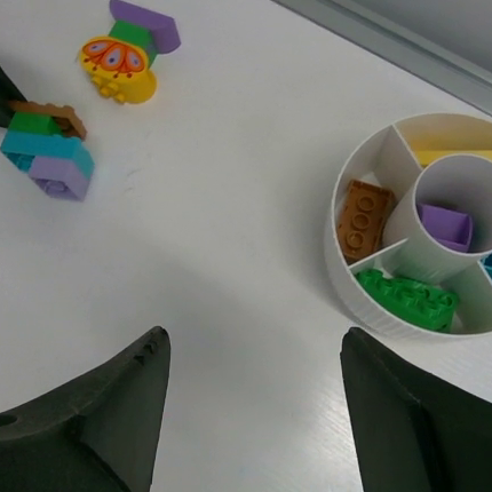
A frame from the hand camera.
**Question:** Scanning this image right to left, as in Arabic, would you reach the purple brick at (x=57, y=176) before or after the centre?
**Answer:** after

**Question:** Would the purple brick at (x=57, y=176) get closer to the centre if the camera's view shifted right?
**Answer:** no

